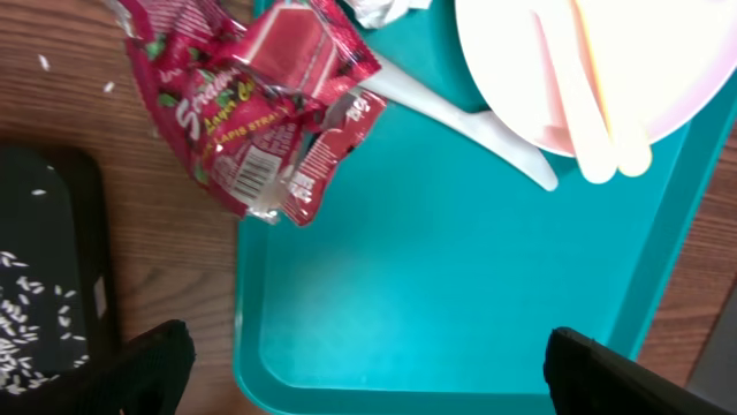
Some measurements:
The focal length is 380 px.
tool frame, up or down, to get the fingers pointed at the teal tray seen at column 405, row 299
It's down.
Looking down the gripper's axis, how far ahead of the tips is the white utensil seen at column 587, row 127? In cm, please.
Approx. 14.0 centimetres.
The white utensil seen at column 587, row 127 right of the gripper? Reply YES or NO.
YES
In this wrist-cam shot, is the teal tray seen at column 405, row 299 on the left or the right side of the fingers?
Right, I think.
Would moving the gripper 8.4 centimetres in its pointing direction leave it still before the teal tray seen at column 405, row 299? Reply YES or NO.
YES
